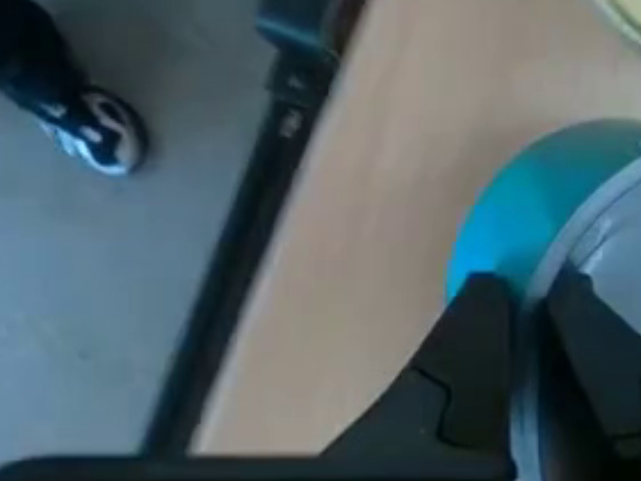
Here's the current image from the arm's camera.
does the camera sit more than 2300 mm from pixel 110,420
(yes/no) no
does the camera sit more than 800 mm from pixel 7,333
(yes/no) yes
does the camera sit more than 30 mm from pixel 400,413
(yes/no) yes
